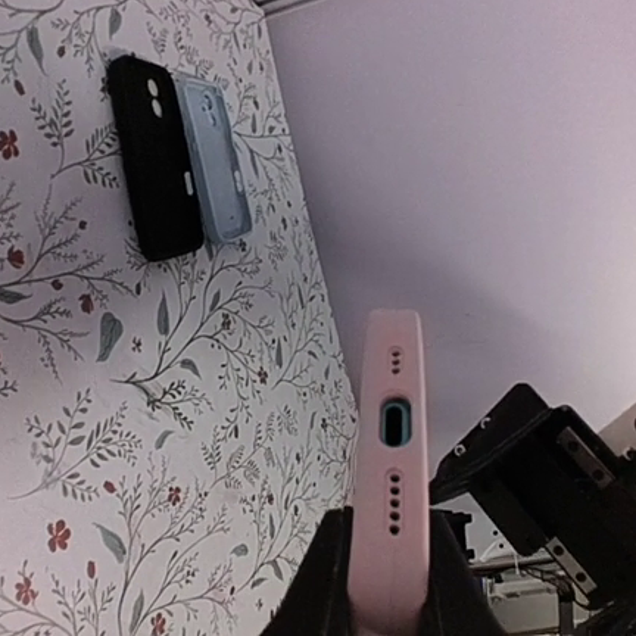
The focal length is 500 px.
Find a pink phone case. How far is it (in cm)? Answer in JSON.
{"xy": [387, 583], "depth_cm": 6.5}
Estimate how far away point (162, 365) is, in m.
0.32
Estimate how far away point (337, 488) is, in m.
0.59
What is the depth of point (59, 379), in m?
0.22
